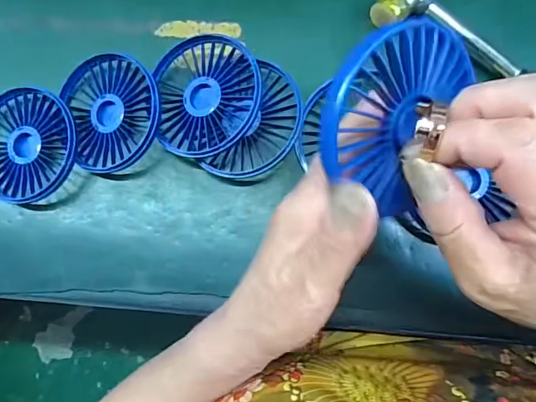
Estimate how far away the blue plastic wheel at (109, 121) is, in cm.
32.7
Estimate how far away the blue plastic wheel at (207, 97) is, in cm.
31.7
